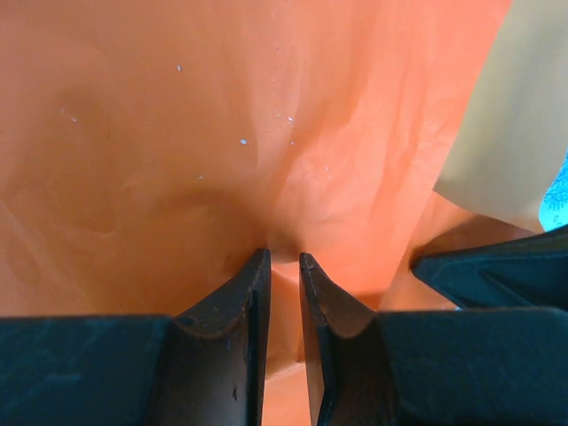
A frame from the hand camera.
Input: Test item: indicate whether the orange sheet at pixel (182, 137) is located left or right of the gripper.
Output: left
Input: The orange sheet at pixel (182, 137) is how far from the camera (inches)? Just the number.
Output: 4.9
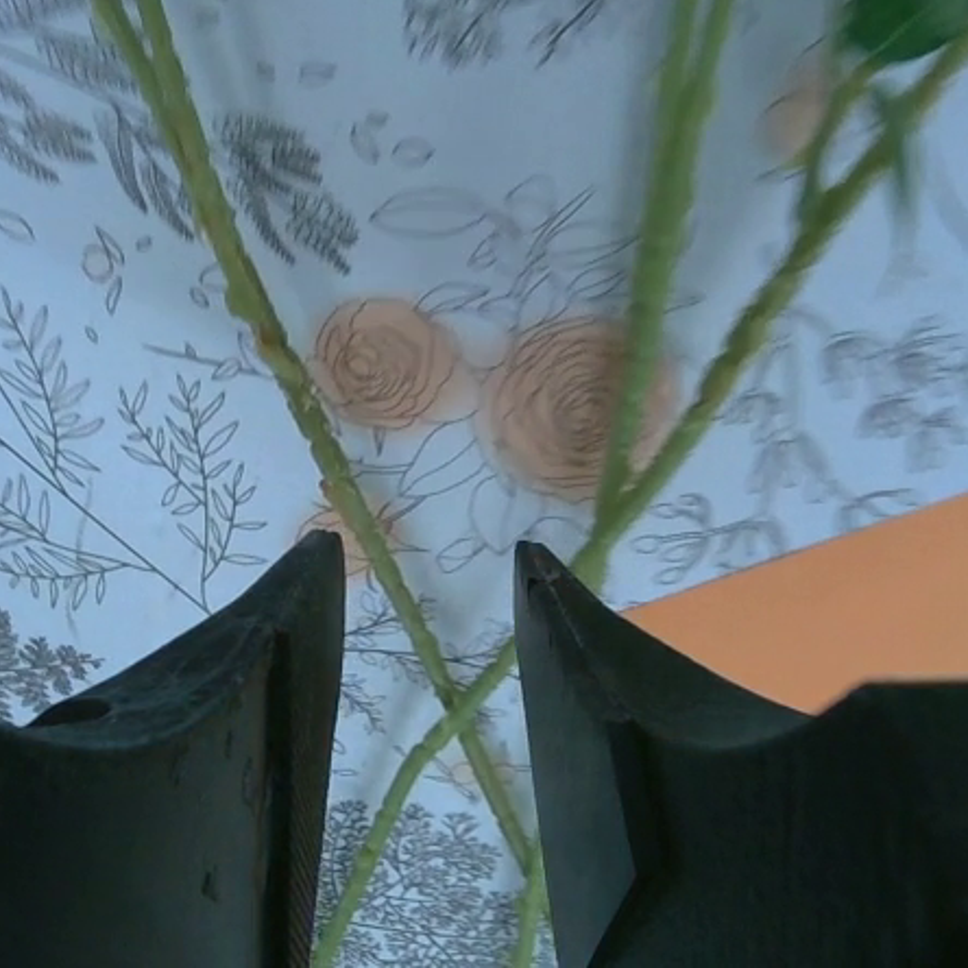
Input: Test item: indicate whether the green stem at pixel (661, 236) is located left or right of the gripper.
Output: right
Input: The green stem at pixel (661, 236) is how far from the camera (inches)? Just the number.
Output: 6.3
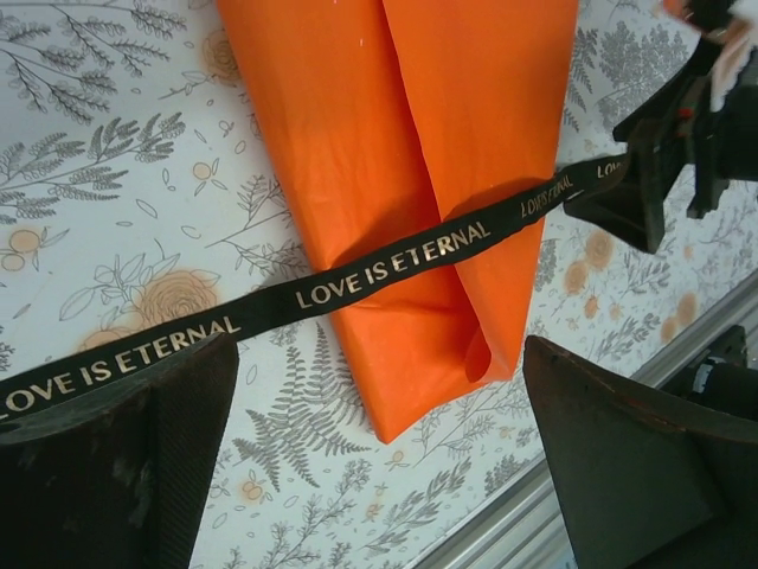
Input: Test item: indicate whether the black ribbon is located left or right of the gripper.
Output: right
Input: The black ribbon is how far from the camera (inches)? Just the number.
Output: 10.8
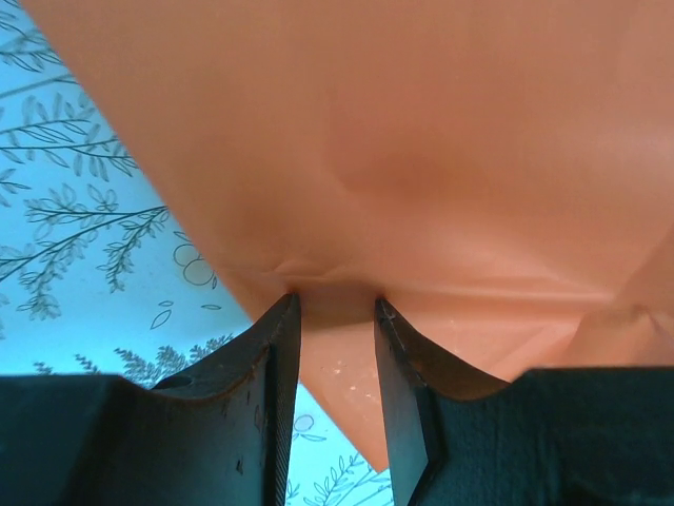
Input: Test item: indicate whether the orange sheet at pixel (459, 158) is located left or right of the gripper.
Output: right
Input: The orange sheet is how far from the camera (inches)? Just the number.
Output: 6.0
